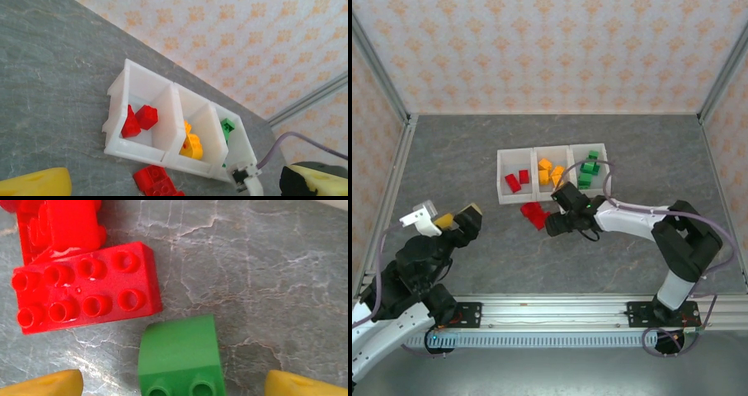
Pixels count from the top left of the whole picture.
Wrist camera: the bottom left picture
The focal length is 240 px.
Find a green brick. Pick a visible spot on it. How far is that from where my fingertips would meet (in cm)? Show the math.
Where the fingertips would meet: pixel (174, 381), depth ≈ 9.3 cm
Green brick: pixel (180, 364), depth ≈ 8.8 cm
Forward = object depth - fingertip depth = 8.8 - 9.3 = -0.5 cm
Right of the fingertips ≈ 0.2 cm
Down from the fingertips ≈ -0.8 cm
Total distance = sqrt(forward^2 + right^2 + down^2) = sqrt((-0.5)^2 + 0.2^2 + (-0.8)^2) = 1.0 cm
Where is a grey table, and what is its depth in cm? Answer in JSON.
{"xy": [269, 293], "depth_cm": 11.0}
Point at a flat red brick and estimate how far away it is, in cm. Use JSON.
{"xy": [86, 293], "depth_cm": 10.3}
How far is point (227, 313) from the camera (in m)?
0.113
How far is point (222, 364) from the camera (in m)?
0.113
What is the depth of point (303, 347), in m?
0.107
